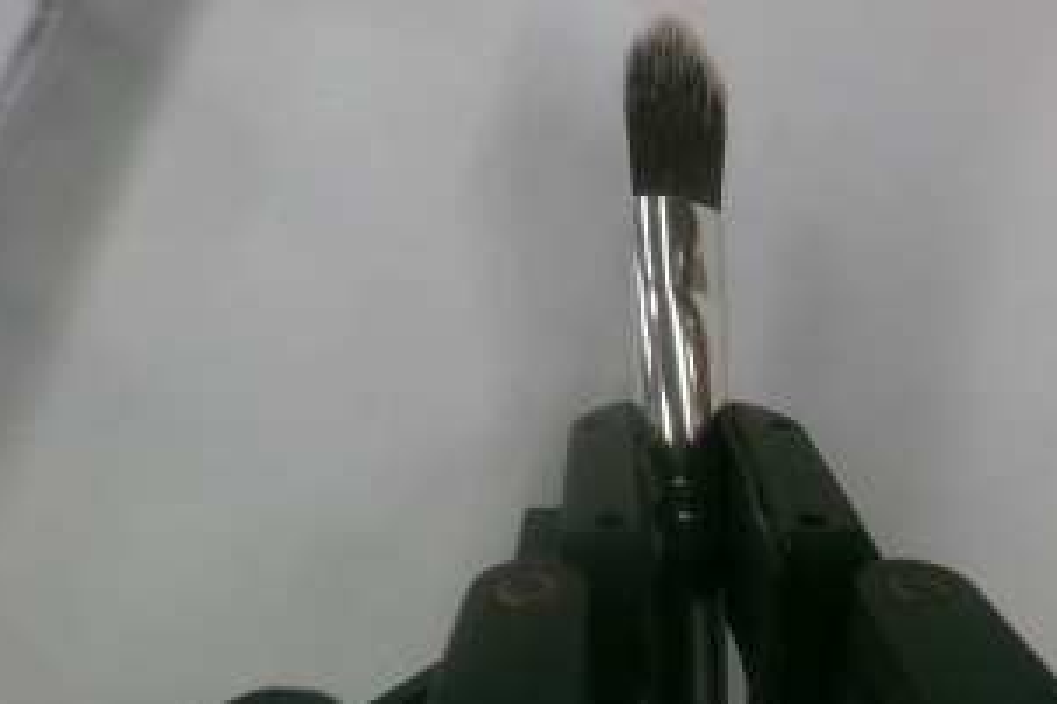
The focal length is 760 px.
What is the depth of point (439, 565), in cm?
11.5
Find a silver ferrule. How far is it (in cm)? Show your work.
Pixel: (677, 225)
Edges: (679, 201), (679, 446)
Size in pixels = 446 − 201 = 245 px
Actual size ≈ 2.9 cm
Distance = focal length × actual size ÷ size in pixels = 760 × 2.9 ÷ 245 = 9.0 cm
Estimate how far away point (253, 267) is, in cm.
11.4
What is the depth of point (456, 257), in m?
0.118
